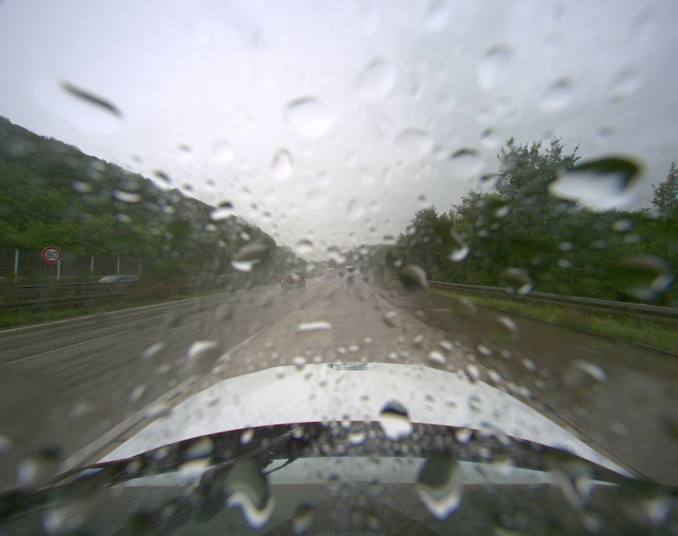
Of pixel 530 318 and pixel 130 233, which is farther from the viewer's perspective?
pixel 130 233

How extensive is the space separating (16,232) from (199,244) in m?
38.1

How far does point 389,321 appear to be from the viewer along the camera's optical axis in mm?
7482

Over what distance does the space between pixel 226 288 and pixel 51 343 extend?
714 inches

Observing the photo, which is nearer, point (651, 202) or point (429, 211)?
point (651, 202)

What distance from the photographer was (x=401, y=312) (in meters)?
8.90

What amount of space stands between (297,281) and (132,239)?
1540 inches

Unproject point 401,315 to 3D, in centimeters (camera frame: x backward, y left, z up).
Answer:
(-831, -190, -158)

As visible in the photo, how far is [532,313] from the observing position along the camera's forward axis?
7610 millimetres

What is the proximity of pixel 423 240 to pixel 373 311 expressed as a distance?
24781 millimetres

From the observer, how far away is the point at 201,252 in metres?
66.6

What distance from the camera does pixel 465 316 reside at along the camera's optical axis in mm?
7993

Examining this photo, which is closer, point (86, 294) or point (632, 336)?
point (632, 336)

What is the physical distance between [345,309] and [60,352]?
7.51 metres

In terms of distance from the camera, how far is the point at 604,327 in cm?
552

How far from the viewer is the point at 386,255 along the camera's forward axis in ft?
210

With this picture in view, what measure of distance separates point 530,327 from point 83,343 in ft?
34.8

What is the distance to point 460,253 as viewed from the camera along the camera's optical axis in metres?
21.3

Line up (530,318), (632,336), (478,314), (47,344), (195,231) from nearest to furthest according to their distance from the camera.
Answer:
(632,336) → (47,344) → (530,318) → (478,314) → (195,231)

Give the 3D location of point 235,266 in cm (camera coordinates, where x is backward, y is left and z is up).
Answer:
(-7875, 3368, -9)

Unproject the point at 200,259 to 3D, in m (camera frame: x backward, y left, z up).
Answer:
(-61.98, 34.94, 1.73)

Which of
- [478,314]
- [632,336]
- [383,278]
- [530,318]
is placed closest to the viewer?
[632,336]

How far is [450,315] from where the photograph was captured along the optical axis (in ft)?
26.8
